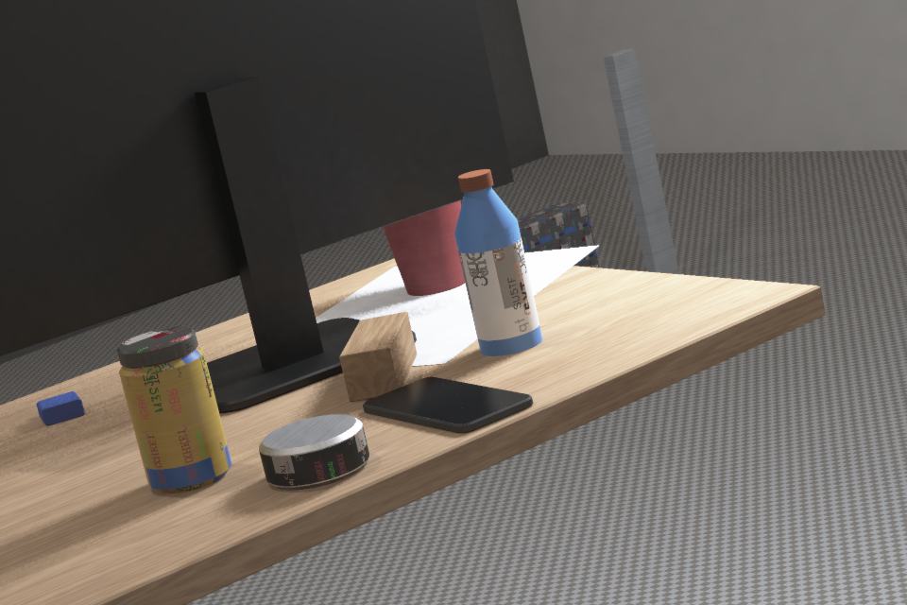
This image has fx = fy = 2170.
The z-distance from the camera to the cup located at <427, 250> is 2.2 m.
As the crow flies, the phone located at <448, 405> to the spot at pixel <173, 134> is 0.4 m.
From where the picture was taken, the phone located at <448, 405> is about 1.8 m away.
